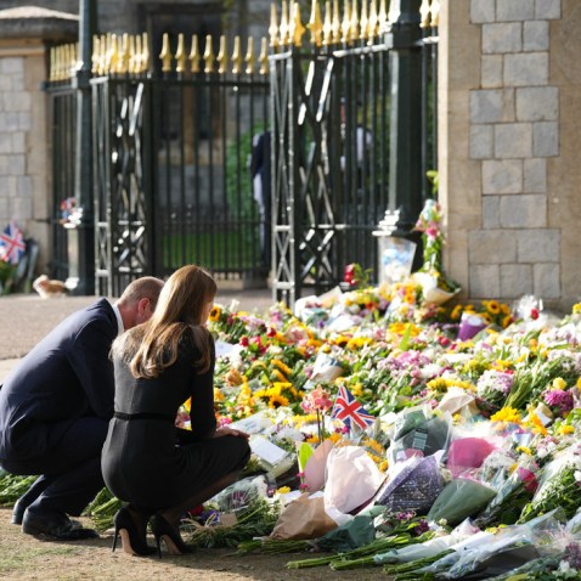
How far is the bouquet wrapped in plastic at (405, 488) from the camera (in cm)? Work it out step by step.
Edges: (434, 455), (393, 511)
Real size ≈ 24.7 cm
Size in the image = √((434 - 393)² + (511 - 455)²) = 69 px
Focal length ≈ 2710 px
Distance from the camera = focal length · real size / size in the image = 2710 · 24.7 / 69 = 970.1 cm
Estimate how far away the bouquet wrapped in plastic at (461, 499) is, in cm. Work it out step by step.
Edges: (427, 519), (496, 491)
Real size ≈ 25.8 cm
Size in the image = √((496 - 427)² + (519 - 491)²) = 74 px
Distance from the camera = focal length · real size / size in the image = 2710 · 25.8 / 74 = 944.8 cm
